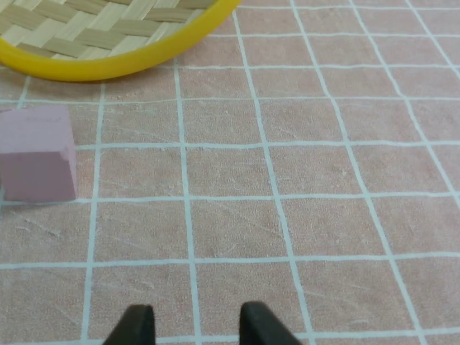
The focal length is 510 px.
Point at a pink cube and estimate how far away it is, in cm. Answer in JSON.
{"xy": [34, 146], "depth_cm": 24.0}
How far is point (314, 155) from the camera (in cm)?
28.9
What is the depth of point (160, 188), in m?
0.27
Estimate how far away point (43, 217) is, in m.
0.26
